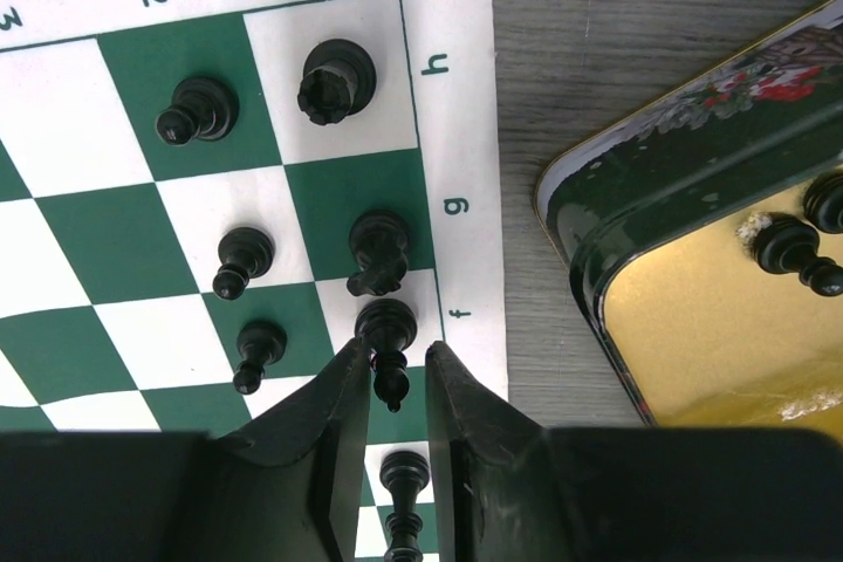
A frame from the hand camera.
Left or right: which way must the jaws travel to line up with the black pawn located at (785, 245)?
The black pawn located at (785, 245)? right.
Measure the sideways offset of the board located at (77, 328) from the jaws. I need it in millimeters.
Should be 106 mm left.
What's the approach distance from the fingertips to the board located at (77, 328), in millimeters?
Looks like 15 mm.
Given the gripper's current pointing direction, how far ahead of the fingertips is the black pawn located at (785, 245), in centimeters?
About 1.3 cm along the axis.
